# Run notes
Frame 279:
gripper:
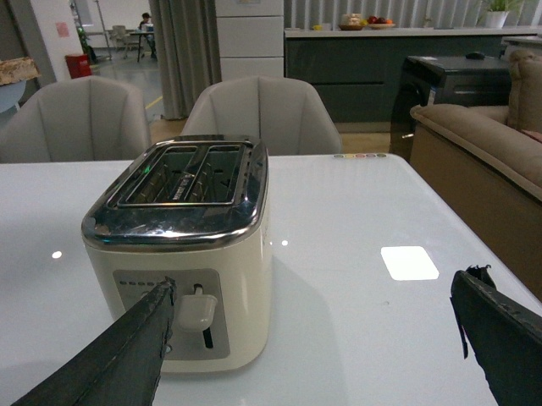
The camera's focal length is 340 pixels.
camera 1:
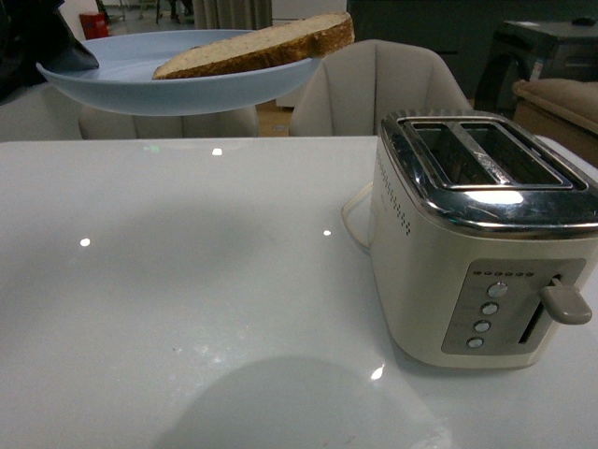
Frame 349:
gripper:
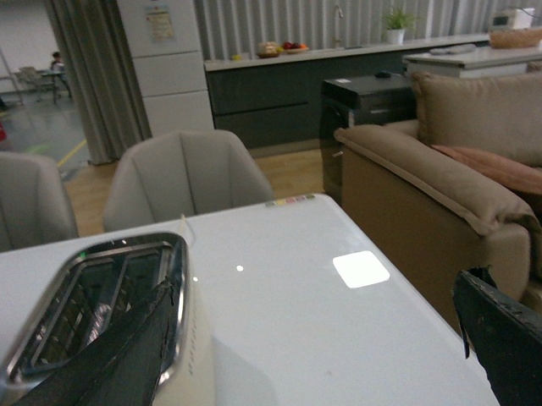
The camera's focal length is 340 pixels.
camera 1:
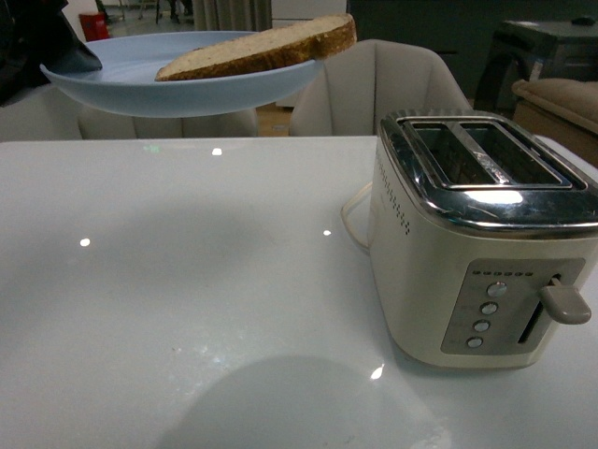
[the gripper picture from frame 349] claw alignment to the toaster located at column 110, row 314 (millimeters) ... left by 163, down by 179
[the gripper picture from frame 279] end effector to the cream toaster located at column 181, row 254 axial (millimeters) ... 127
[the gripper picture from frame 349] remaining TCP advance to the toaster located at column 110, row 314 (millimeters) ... 149
